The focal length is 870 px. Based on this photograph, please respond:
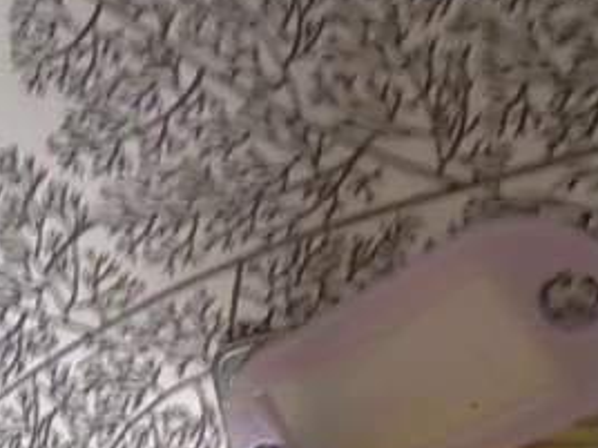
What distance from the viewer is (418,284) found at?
3.60 inches

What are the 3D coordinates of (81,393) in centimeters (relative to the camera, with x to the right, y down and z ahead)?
(-2.8, 2.2, 11.4)

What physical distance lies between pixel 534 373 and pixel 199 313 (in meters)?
0.04

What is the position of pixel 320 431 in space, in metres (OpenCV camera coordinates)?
(0.002, 0.023, 0.100)

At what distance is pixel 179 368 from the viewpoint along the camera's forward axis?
0.350 feet

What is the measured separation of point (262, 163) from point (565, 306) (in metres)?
0.03

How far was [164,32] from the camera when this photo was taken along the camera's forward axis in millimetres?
90

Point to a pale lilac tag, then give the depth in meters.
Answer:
[447, 357], 0.092 meters

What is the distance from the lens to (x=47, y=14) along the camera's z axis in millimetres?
94

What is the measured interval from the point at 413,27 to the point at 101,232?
4.4cm

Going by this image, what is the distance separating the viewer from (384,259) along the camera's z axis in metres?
0.09

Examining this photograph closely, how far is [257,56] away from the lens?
8.8 centimetres

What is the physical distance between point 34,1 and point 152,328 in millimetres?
41

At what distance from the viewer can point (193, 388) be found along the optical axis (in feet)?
0.35

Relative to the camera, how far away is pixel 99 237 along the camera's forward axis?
0.10 metres

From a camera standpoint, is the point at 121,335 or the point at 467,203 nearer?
the point at 467,203
